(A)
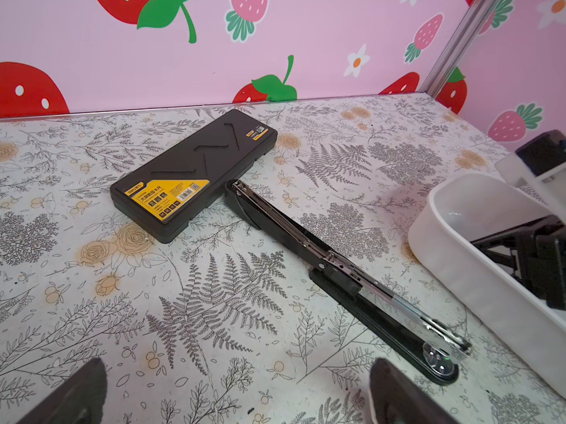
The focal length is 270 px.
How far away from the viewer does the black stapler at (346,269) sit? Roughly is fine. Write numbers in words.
twenty-nine centimetres
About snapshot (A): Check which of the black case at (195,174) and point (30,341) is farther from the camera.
the black case at (195,174)
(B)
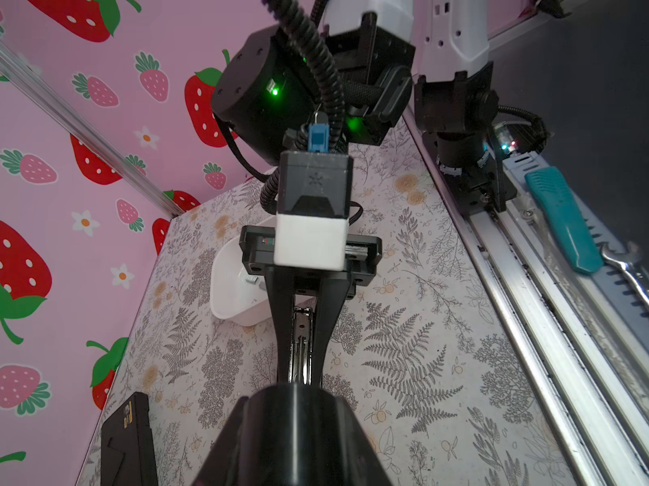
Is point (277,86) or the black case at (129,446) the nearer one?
point (277,86)
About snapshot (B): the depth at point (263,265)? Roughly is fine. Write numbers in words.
eighteen centimetres
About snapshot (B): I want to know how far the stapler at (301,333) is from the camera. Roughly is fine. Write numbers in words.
eighteen centimetres
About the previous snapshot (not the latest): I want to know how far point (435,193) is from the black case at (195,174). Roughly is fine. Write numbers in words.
twenty-nine centimetres
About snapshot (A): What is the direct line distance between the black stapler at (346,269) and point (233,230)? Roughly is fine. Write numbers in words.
thirteen centimetres
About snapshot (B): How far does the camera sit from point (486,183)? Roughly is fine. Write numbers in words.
forty-two centimetres
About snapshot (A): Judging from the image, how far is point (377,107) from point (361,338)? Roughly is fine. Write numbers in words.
fifty centimetres
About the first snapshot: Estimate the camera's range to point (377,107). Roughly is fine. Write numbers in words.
sixty-four centimetres
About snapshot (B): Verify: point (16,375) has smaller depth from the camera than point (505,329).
no
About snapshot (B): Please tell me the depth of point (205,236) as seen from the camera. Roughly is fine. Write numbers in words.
sixty-nine centimetres
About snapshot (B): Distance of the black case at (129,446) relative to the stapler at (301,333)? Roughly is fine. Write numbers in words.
forty-five centimetres
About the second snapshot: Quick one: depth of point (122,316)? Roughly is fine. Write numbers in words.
sixty-two centimetres
